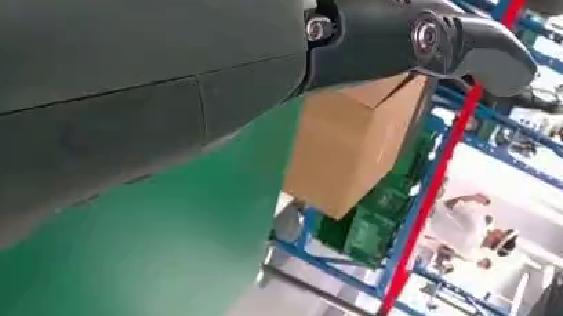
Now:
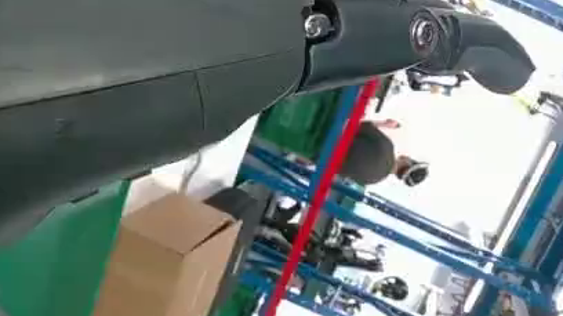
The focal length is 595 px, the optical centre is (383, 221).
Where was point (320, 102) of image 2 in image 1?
out of view
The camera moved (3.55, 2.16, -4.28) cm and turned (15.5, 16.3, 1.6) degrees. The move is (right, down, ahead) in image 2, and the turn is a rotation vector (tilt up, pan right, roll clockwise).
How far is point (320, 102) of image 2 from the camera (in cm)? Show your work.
Same point in image 1: out of view, so can't triangulate
Estimated depth ≈ 259.6 cm
